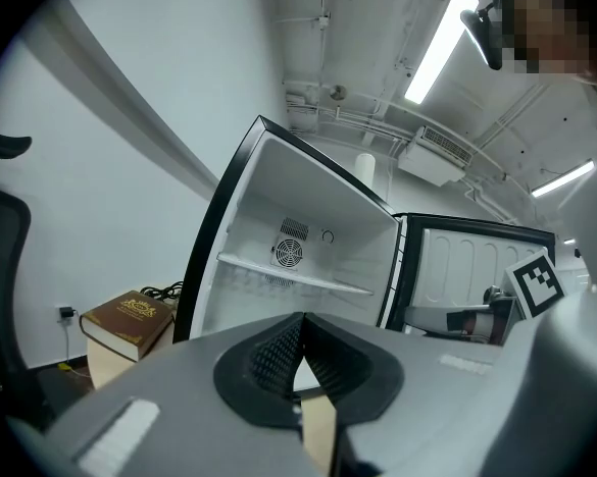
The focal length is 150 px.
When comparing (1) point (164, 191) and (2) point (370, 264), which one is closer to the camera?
(2) point (370, 264)

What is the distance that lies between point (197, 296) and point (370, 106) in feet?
7.481

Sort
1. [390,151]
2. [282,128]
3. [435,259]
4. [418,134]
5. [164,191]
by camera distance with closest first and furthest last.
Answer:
[282,128]
[435,259]
[164,191]
[418,134]
[390,151]

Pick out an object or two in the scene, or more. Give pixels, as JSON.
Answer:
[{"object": "shelf", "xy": [322, 282]}]

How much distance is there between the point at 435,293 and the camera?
251 millimetres

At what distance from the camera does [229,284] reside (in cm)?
37.1

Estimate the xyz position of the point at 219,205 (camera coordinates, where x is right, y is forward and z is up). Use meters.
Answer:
(-0.098, 0.179, 0.041)

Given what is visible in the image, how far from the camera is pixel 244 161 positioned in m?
0.191

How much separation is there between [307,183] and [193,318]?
0.301 meters

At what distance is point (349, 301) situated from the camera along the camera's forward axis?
1.348ft

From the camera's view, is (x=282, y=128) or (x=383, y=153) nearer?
(x=282, y=128)

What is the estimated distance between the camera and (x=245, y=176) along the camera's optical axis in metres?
0.194

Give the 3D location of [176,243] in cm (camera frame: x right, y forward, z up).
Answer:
(-91.0, 98.0, -3.4)

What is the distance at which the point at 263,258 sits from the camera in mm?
410

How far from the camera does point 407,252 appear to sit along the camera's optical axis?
0.309 m

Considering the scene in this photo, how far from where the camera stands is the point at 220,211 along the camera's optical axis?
0.591 feet

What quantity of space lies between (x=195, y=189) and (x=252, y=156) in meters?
1.127

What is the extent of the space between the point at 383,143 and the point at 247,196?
2398 millimetres
